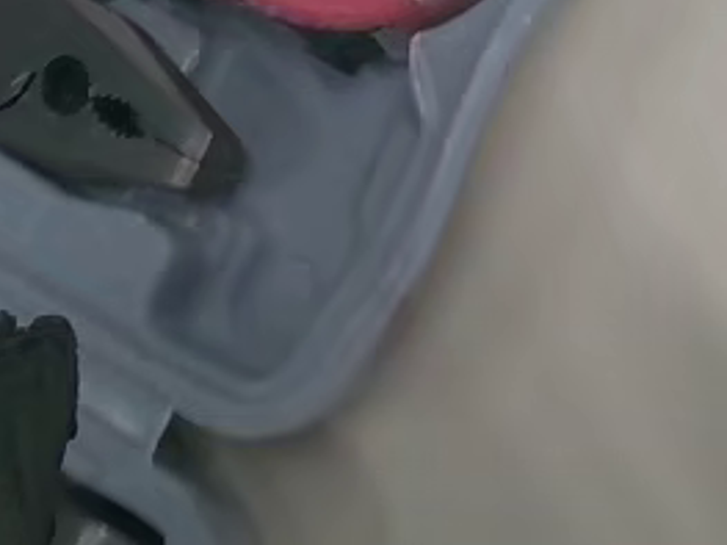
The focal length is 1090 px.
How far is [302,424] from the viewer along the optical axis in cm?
15.2

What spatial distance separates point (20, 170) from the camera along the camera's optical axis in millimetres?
166

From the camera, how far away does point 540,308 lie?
14.9cm

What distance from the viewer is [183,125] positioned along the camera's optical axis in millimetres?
157

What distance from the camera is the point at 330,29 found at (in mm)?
147

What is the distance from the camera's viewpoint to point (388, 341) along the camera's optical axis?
6.08 inches

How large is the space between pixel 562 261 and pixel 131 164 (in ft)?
0.209

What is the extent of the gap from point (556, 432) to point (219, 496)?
0.158 ft

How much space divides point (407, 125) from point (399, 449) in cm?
4.5

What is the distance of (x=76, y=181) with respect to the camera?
0.164 meters

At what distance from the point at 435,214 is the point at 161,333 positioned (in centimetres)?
4.2

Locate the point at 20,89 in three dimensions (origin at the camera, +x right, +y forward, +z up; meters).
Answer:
(-0.052, 0.164, 0.028)

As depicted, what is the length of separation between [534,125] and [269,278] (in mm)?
44

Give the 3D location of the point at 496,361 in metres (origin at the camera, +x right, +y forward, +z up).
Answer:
(0.018, 0.150, -0.012)

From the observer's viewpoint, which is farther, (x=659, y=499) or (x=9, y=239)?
(x=9, y=239)

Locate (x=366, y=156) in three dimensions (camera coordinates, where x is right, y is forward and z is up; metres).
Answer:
(0.000, 0.154, 0.017)

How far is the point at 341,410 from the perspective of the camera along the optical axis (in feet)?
0.509

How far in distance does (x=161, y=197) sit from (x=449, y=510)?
6.1 cm

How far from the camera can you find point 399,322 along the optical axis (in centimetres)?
15.4
